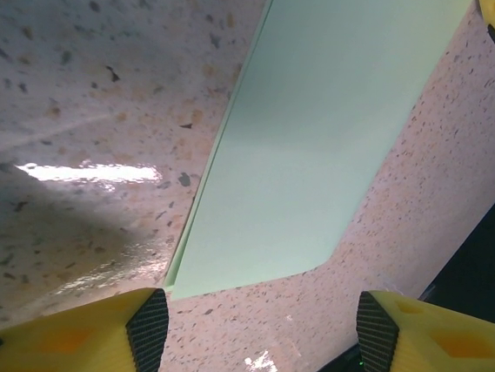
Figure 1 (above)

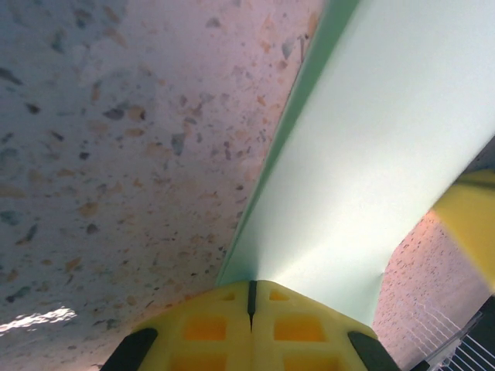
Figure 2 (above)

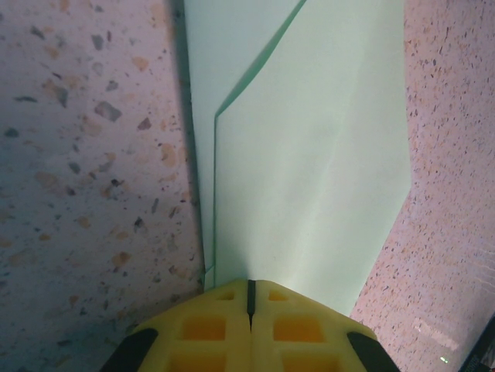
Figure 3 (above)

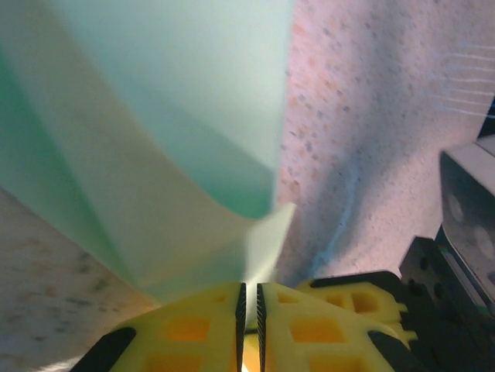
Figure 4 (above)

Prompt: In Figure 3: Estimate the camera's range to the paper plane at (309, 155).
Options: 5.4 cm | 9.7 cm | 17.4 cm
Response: 9.7 cm

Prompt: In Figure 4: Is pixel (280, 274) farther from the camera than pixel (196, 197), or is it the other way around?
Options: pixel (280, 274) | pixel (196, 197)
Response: pixel (280, 274)

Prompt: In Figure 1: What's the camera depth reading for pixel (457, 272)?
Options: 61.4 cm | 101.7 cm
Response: 61.4 cm

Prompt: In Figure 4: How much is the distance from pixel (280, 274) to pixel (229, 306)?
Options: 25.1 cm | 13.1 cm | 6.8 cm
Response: 6.8 cm

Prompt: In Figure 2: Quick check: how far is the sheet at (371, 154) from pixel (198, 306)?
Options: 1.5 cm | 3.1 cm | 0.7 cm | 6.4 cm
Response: 6.4 cm

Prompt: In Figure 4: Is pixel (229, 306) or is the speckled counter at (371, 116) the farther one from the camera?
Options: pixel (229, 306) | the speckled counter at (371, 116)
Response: the speckled counter at (371, 116)

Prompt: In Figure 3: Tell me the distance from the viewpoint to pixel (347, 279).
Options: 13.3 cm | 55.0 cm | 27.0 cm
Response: 13.3 cm

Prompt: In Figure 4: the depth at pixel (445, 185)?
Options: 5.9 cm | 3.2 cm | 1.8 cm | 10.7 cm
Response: 10.7 cm

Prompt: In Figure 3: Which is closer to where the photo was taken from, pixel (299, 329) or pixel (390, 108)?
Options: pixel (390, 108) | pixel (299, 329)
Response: pixel (299, 329)

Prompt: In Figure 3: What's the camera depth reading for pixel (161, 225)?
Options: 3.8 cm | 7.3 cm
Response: 7.3 cm

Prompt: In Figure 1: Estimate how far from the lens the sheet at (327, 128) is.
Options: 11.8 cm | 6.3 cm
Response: 11.8 cm

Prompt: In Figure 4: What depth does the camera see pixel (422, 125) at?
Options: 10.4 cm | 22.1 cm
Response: 22.1 cm

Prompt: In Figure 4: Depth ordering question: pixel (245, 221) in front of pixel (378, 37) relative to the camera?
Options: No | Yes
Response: Yes

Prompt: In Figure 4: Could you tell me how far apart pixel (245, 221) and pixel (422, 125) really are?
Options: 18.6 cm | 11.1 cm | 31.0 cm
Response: 18.6 cm

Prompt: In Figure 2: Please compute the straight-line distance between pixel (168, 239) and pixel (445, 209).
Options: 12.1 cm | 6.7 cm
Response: 12.1 cm

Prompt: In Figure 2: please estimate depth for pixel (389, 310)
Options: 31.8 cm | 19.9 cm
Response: 19.9 cm

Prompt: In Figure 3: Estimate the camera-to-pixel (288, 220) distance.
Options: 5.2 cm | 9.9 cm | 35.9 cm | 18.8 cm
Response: 9.9 cm

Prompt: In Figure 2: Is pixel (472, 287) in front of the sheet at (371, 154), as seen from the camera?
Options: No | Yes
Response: No

